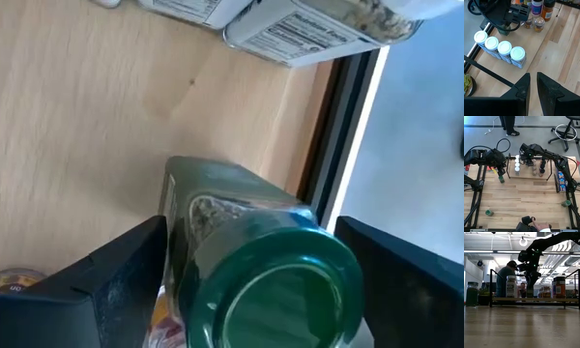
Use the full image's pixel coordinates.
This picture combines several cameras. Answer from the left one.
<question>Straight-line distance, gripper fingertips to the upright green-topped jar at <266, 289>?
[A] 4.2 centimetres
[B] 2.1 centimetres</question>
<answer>[A] 4.2 centimetres</answer>
